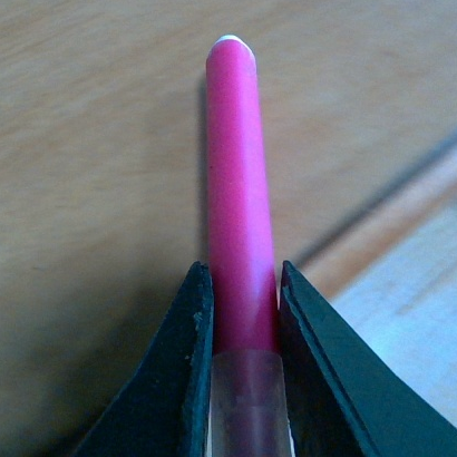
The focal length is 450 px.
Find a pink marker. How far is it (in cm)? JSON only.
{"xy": [250, 418], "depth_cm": 8.0}
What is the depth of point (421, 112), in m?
0.146
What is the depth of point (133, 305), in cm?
11.3
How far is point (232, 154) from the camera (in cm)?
11.2
